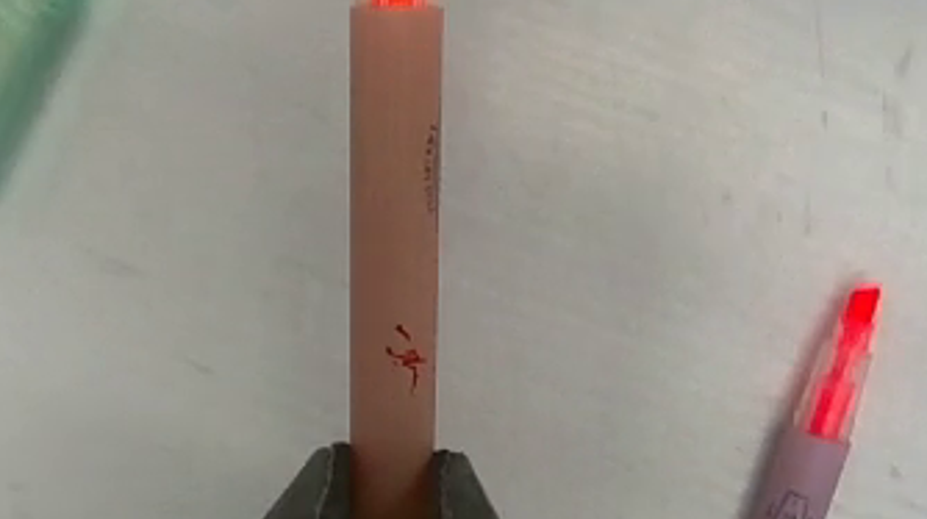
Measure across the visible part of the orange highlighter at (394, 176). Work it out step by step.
Real size ~ 1.1 cm
Edge pixels: (351, 176), (439, 176)
Size in the image = 439 - 351 = 88 px
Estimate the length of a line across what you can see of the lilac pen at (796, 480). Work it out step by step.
Real size ~ 1.1 cm
Edge pixels: (768, 471), (831, 493)
Size in the image = sqrt((831 - 768)**2 + (493 - 471)**2) = 67 px
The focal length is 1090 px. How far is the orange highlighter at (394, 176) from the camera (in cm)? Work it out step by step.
Depth = focal length * real size / size in the image = 1090 * 1.1 / 88 = 13.6 cm
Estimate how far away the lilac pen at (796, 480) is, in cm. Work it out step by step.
Depth = focal length * real size / size in the image = 1090 * 1.1 / 67 = 17.9 cm
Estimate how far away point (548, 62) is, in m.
0.18
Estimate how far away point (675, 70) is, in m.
0.18
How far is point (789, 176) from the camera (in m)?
0.18
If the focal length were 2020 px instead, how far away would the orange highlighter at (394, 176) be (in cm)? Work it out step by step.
Depth = focal length * real size / size in the image = 2020 * 1.1 / 88 = 25.2 cm
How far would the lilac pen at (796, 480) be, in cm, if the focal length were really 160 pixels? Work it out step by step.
Depth = focal length * real size / size in the image = 160 * 1.1 / 67 = 2.6 cm
